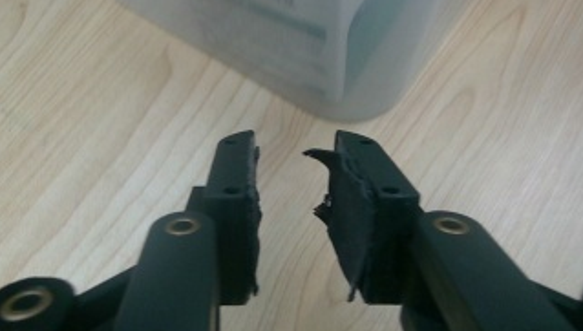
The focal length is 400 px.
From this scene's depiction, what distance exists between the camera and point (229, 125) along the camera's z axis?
175 millimetres

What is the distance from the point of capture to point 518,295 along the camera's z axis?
0.059 metres

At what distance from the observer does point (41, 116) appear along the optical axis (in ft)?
0.609

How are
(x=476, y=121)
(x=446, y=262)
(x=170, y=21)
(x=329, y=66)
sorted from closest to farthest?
(x=446, y=262) < (x=329, y=66) < (x=476, y=121) < (x=170, y=21)

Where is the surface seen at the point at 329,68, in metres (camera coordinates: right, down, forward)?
(0.014, -0.035, 0.145)

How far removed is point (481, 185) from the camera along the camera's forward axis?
15.6 centimetres

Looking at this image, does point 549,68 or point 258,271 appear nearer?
point 258,271

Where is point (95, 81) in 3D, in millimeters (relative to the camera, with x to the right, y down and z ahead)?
(-96, -41, 190)

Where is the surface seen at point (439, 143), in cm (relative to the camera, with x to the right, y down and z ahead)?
(5.9, -0.9, 16.4)

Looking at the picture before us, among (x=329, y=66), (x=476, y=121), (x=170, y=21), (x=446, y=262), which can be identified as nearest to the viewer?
(x=446, y=262)

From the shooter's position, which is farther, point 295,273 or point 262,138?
point 262,138

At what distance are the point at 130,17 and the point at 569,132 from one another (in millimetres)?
207

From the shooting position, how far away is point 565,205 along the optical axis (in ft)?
0.496

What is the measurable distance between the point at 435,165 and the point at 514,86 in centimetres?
4.9

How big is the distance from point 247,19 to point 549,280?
5.63 inches

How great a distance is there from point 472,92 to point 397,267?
0.375 ft

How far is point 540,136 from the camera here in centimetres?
16.1

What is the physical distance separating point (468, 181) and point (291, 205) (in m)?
0.069

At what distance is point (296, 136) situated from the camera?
170 millimetres

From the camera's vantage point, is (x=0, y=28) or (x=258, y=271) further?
(x=0, y=28)

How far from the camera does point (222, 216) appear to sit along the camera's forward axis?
0.080 meters

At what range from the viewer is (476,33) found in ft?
0.592
